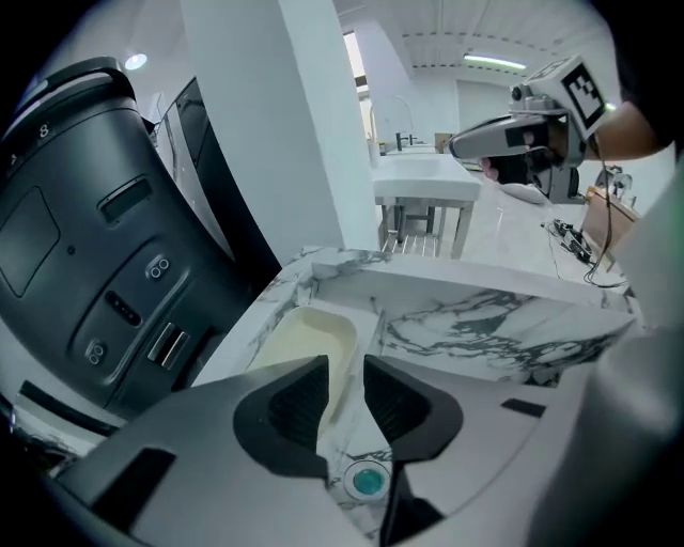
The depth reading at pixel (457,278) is 11.6 cm.
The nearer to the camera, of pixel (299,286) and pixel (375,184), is pixel (299,286).
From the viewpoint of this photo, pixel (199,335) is 31.3 cm away.
